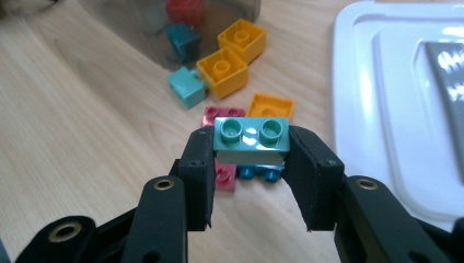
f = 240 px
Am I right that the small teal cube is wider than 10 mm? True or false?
true
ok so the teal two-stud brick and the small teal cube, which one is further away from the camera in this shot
the small teal cube
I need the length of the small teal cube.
35 mm
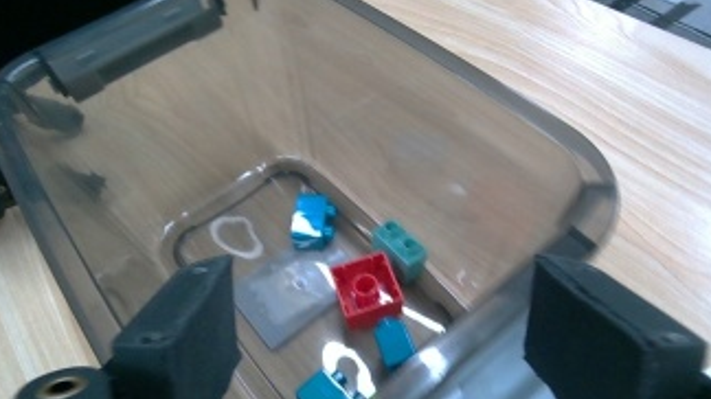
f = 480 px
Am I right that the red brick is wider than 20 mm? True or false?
true
